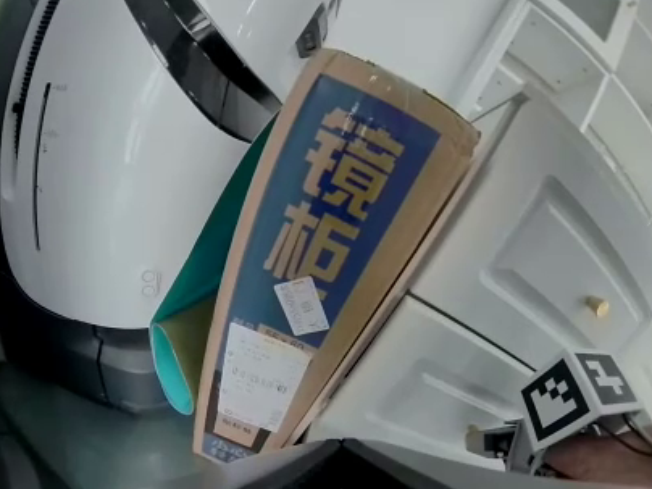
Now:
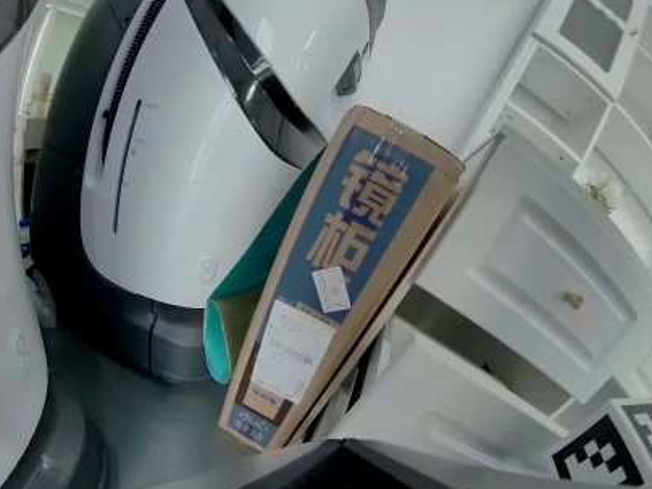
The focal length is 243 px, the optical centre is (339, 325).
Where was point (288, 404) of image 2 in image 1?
[264, 432]
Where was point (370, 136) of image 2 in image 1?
[345, 89]
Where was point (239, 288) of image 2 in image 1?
[187, 302]
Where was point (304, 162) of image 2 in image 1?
[255, 133]
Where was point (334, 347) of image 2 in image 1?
[313, 373]
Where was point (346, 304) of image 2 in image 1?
[322, 324]
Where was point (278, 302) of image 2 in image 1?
[234, 325]
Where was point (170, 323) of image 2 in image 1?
[118, 348]
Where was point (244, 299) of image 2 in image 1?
[195, 315]
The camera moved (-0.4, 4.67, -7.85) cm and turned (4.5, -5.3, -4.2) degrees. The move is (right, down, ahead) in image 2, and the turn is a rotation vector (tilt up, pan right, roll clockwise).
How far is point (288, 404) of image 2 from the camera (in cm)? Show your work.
In image 1: (264, 432)
Lens distortion: too large to triangulate
Depth by eye ≈ 44.5 cm
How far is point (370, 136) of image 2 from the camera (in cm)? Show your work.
In image 1: (345, 89)
Lens distortion: too large to triangulate
Depth by eye ≈ 23.5 cm
